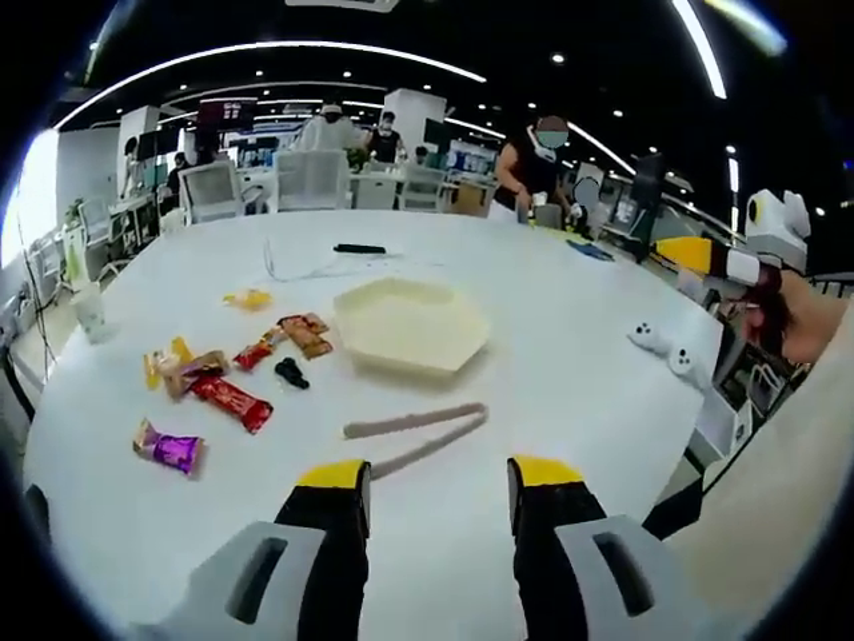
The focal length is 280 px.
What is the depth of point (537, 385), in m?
0.342
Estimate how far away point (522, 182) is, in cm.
143.6
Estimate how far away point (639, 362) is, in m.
0.437
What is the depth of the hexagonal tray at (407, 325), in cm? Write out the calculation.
Real size ≈ 20.5 cm
Edges: (334, 312), (486, 340)
Apparent size = sqrt((486 - 334)^2 + (340 - 312)^2) = 155 px
Distance = focal length * real size / apparent size = 280 * 20.5 / 155 = 37.0 cm
